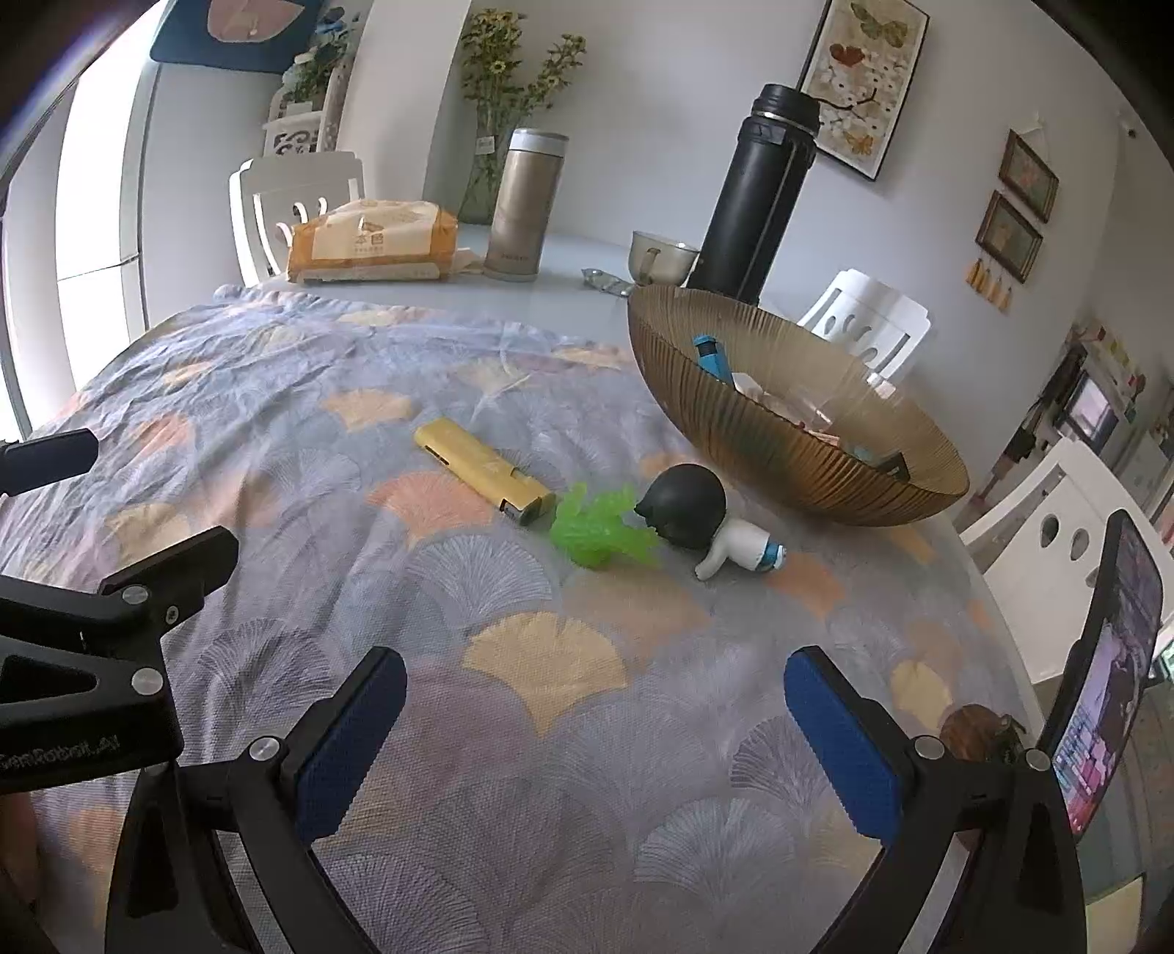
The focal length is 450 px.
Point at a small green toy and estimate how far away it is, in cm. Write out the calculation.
Pixel: (593, 531)
Endpoints: (552, 523), (655, 531)
Span in pixels = √((655 - 552)² + (531 - 523)²) = 103 px
Actual span ≈ 4.2 cm
Distance from the camera = focal length · actual span / span in pixels = 450 · 4.2 / 103 = 18.3 cm
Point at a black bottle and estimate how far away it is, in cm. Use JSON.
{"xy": [748, 200], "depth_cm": 47.1}
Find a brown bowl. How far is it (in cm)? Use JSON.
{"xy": [756, 445], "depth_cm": 20.0}
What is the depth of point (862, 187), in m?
0.723
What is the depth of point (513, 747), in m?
0.129
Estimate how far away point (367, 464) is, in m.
0.203
